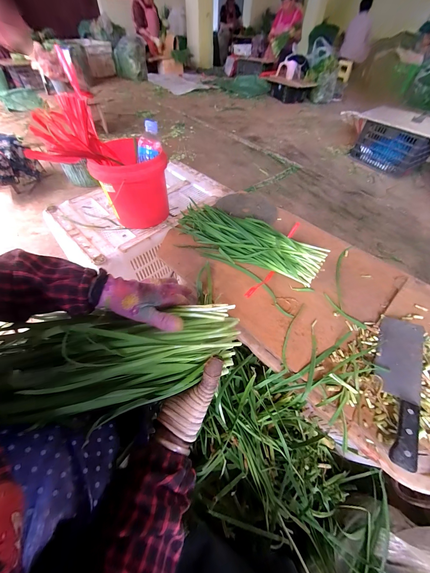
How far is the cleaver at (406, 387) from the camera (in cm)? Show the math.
Edges: (402, 320), (394, 464)
Physical size ≈ 26.2 cm
Size in pixels = √((402 − 394)² + (464 − 320)²) = 144 px
Focal length ≈ 210 px
Distance = focal length × physical size / size in pixels = 210 × 26.2 / 144 = 38.2 cm
